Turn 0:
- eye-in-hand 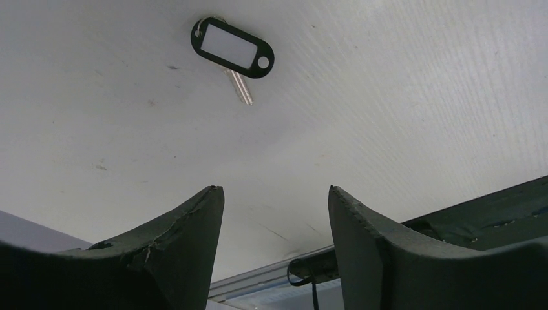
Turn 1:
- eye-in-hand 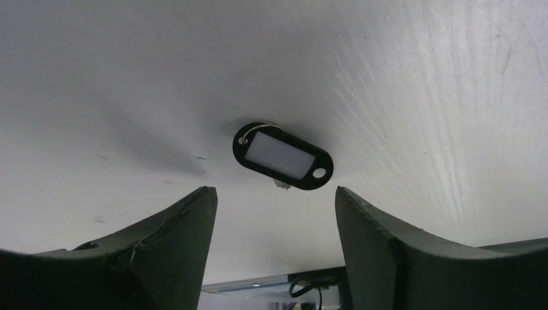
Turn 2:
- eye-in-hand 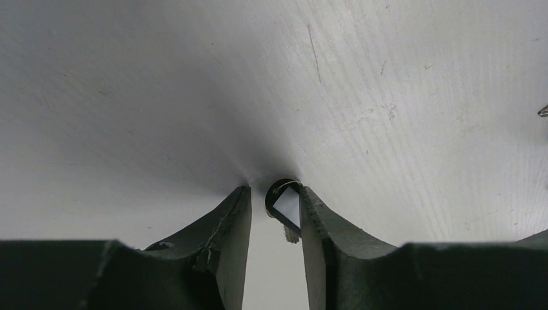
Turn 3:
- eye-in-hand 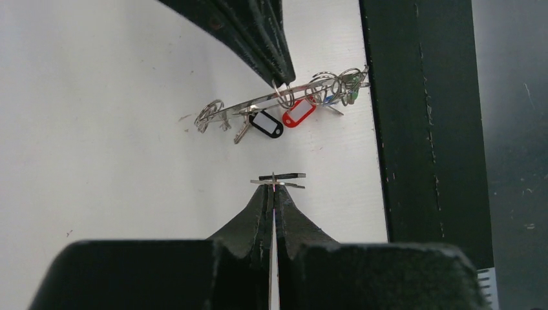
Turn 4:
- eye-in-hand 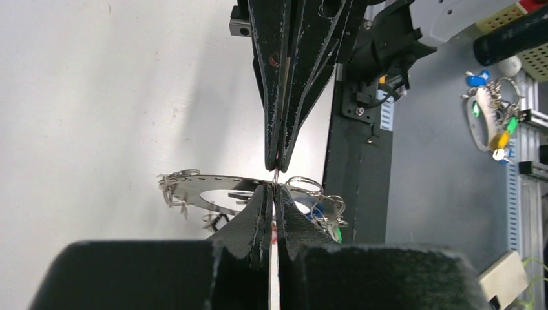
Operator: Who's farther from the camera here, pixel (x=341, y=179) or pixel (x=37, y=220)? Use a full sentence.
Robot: Out of pixel (x=341, y=179) and pixel (x=37, y=220), the one further from the camera is pixel (x=341, y=179).
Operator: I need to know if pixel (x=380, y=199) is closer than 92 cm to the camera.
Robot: yep
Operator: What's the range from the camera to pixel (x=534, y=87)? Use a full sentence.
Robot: Pixel (x=534, y=87) lies at roughly 69.9 cm from the camera.
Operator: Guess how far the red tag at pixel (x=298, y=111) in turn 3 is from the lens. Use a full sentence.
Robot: The z-distance from the camera to the red tag at pixel (x=298, y=111) in turn 3 is 34.7 cm.
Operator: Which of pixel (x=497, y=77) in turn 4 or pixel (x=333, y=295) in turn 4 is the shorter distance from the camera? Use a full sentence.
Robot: Checking pixel (x=497, y=77) in turn 4 against pixel (x=333, y=295) in turn 4, the one with less depth is pixel (x=333, y=295) in turn 4.
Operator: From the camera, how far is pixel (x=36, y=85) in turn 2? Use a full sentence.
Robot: Pixel (x=36, y=85) in turn 2 appears at a camera distance of 9.8 cm.
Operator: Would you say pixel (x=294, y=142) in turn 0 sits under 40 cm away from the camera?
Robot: yep
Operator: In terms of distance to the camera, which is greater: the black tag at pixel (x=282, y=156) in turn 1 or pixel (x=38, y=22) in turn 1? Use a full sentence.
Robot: Of the pair the black tag at pixel (x=282, y=156) in turn 1 and pixel (x=38, y=22) in turn 1, the one farther out is the black tag at pixel (x=282, y=156) in turn 1.
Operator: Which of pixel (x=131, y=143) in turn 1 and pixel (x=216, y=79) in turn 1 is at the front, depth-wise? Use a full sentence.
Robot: Of pixel (x=131, y=143) in turn 1 and pixel (x=216, y=79) in turn 1, nearest the camera position is pixel (x=216, y=79) in turn 1.
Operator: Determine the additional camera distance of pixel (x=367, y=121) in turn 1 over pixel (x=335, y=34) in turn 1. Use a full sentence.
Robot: The distance from the camera to pixel (x=367, y=121) in turn 1 exceeds that to pixel (x=335, y=34) in turn 1 by 3.4 cm.
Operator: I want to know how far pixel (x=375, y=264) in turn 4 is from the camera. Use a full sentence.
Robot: Relative to the camera, pixel (x=375, y=264) in turn 4 sits at a depth of 3.2 cm.
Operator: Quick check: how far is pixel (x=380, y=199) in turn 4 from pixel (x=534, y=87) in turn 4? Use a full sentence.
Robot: Measured in 3D, the distance from pixel (x=380, y=199) in turn 4 to pixel (x=534, y=87) in turn 4 is 57.3 cm.
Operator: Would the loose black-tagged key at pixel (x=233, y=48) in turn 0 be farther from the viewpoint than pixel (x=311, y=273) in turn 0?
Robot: nope
